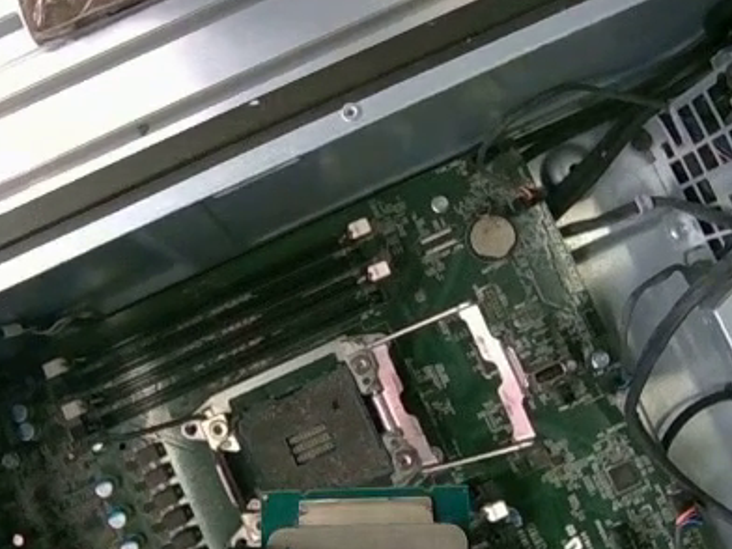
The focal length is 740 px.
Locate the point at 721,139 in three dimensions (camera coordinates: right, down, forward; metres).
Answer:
(0.144, -0.055, 0.310)

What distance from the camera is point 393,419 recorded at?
32.6cm

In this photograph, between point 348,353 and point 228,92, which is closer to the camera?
point 348,353

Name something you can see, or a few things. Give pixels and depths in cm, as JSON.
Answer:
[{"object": "swung-open cpu cover", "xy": [506, 376], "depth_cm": 33.4}]

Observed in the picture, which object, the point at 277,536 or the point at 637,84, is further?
the point at 637,84

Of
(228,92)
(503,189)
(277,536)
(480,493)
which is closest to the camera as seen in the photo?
(277,536)

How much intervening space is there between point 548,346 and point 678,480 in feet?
0.262

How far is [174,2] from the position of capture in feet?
1.234

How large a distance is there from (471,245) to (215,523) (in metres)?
0.170

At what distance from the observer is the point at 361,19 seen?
373 mm

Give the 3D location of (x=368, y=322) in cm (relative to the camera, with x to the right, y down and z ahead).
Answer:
(0.1, 2.2, 33.8)

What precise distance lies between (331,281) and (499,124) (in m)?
0.100

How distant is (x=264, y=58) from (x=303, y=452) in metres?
0.194

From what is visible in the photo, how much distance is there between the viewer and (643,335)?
13.96 inches

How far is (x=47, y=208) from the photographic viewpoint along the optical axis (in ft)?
0.623

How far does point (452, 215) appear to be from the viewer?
13.57 inches

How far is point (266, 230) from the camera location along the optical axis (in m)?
0.318

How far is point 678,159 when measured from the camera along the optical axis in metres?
0.345
